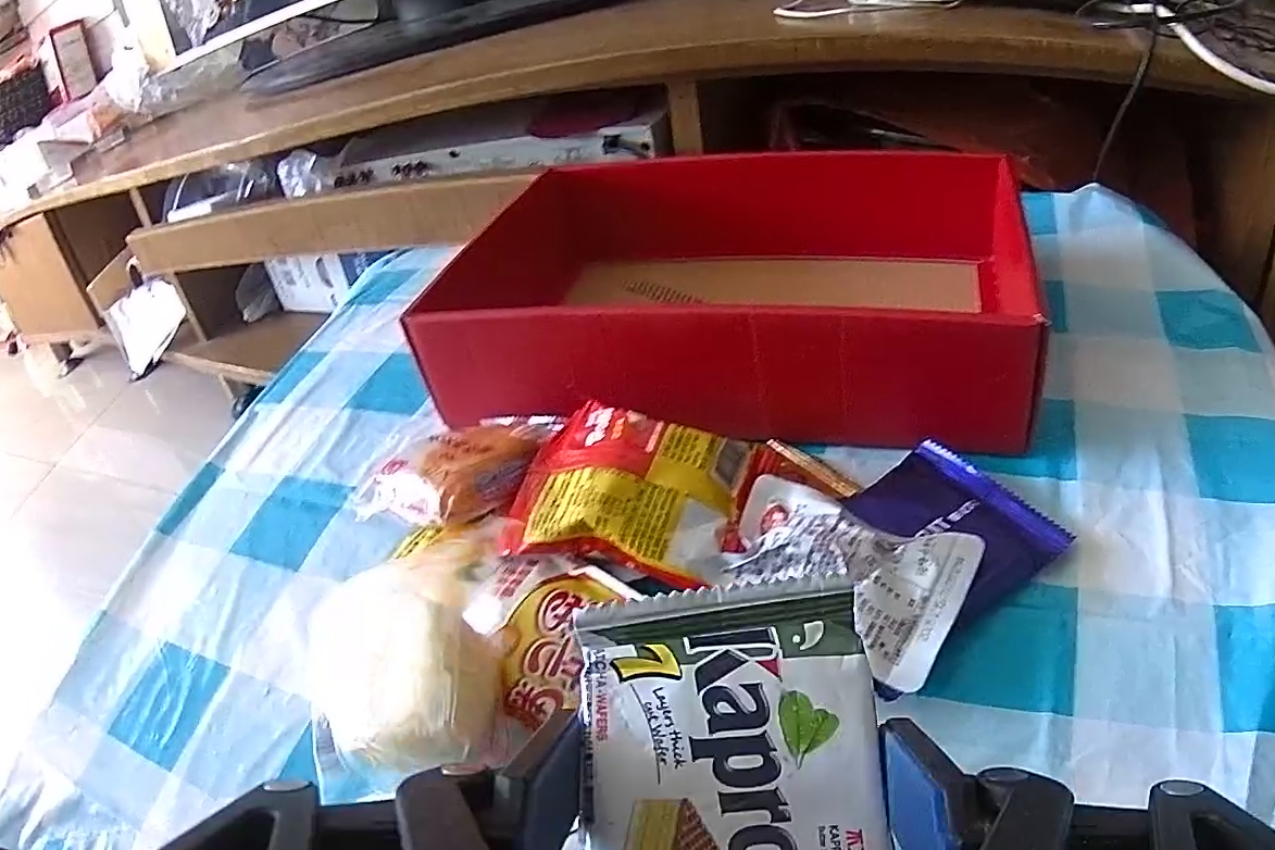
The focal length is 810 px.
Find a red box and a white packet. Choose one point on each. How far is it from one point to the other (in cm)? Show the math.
Red box: at (622, 282), depth: about 47.8 cm
White packet: at (912, 586), depth: about 27.1 cm
Gap in the image plane: about 21.7 cm
Depth gap = 47.8 - 27.1 = 20.7 cm
Total distance = sqrt(gap in the image plane^2 + depth gap^2) = sqrt(21.7^2 + 20.7^2) = 30.0 cm
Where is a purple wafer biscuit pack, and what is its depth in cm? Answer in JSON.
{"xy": [929, 492], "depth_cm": 31.2}
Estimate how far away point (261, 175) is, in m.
0.640
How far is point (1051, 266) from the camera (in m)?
0.432
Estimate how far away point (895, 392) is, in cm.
32.0
